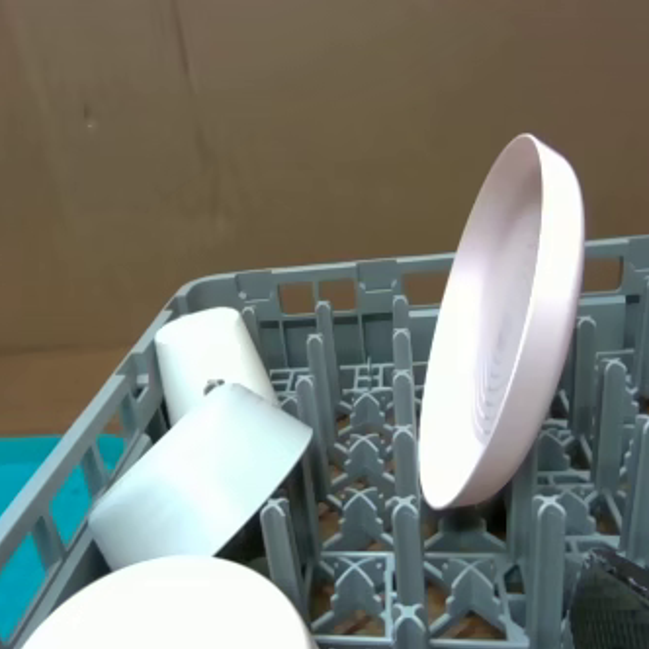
<question>So is the cup at (204, 345) left of the fingers, or right of them?</question>
<answer>left</answer>
<question>how far till the fingertips are even with the cup at (204, 345)</question>
<answer>approximately 28.2 centimetres</answer>
